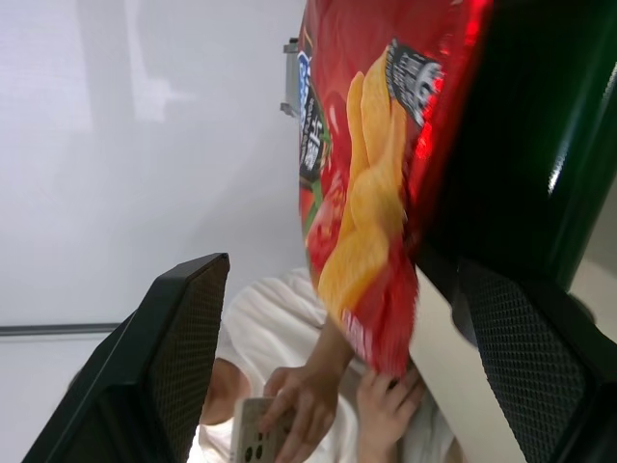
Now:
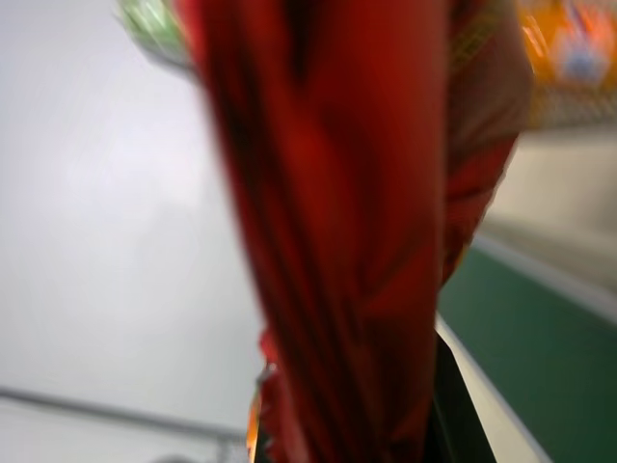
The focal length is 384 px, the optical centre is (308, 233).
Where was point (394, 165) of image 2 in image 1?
moved
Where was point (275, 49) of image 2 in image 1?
moved
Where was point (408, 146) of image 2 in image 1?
moved
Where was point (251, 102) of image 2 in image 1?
moved
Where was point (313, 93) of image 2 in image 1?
moved
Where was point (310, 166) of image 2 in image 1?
moved
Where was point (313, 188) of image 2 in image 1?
moved
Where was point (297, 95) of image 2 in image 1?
moved
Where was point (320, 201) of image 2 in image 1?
moved
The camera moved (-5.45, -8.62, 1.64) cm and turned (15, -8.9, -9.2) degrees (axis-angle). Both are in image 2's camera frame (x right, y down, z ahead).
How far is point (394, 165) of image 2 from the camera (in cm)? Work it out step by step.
In image 1: it moved, so can't triangulate
Depth ≈ 5.8 cm
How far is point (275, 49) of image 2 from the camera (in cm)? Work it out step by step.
In image 1: it moved, so can't triangulate
Depth ≈ 5.1 cm
